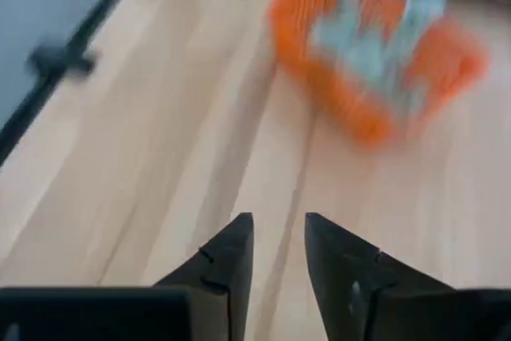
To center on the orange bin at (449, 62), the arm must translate right.
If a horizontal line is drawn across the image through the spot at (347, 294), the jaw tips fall above it.
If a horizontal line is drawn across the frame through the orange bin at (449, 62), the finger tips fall below it.
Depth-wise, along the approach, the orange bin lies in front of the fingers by 6.6 inches.
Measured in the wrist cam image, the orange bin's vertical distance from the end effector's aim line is 2.1 inches up.
